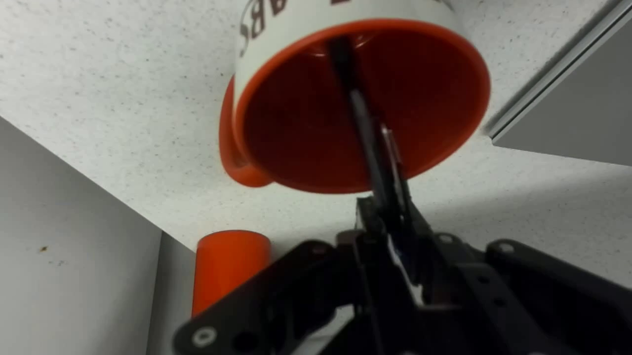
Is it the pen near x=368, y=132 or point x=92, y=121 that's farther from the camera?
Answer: Point x=92, y=121
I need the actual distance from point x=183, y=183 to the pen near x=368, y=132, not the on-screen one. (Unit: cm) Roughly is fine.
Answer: 21 centimeters
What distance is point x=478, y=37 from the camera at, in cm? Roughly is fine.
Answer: 21 centimeters
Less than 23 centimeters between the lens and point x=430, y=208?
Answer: No
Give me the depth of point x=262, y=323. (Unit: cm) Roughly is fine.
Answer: 9 centimeters
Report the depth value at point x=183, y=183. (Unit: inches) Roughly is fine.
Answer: 12 inches
